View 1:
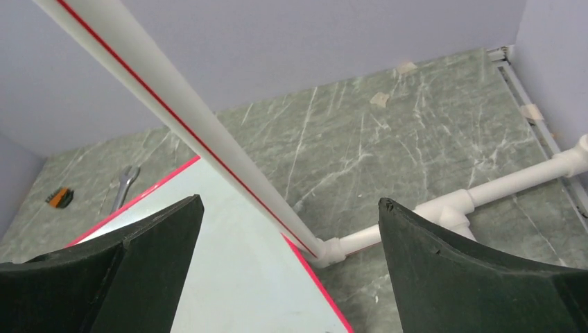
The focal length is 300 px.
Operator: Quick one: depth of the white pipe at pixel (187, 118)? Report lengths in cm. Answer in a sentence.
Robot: It's roughly 16.8cm from the lens.
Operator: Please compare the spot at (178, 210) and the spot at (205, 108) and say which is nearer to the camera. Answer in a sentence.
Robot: I'd say the spot at (178, 210).
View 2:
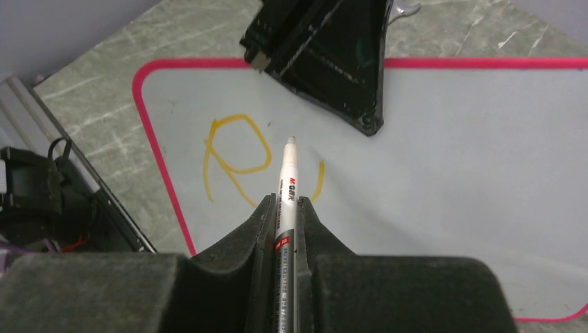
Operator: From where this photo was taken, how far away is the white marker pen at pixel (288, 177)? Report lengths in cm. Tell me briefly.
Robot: About 15.2cm from the camera.
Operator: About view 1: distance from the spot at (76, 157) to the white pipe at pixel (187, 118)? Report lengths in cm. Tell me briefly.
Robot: Roughly 81.2cm in a straight line.
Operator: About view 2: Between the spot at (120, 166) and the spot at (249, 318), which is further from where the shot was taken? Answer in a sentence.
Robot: The spot at (120, 166) is further.
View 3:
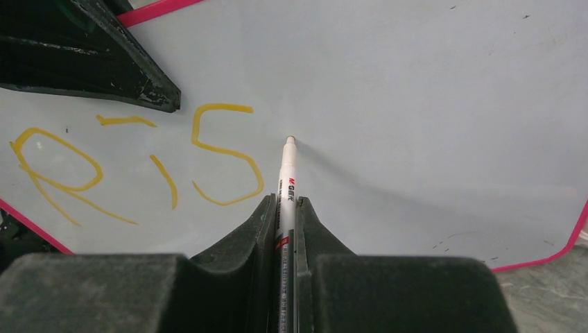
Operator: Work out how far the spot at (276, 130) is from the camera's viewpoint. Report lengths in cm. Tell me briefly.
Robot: 18.2cm, roughly.
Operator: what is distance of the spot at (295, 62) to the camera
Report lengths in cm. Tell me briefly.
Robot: Close to 15.7cm.
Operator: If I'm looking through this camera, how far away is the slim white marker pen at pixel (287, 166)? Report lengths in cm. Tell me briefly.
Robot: About 16.2cm.
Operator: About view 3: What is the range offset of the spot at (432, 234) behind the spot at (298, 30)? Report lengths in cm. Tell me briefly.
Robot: 10.4cm, approximately.
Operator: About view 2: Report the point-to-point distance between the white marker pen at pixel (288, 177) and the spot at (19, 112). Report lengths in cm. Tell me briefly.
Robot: Approximately 56.5cm.
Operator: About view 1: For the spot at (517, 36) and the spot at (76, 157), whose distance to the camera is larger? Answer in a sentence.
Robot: The farther one is the spot at (76, 157).
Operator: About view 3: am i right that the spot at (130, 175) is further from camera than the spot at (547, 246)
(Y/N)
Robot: N
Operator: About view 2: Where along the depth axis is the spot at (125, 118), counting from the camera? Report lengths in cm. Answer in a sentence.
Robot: It's roughly 47.5cm from the lens.
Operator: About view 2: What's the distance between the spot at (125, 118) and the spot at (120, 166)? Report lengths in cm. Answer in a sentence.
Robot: I get 8.1cm.
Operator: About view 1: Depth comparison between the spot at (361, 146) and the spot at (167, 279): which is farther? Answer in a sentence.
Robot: The spot at (361, 146) is deeper.
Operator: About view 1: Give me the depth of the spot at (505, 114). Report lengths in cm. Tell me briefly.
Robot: Estimated at 47.5cm.
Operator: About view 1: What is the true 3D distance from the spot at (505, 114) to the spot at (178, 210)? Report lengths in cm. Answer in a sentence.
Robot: My estimate is 52.7cm.
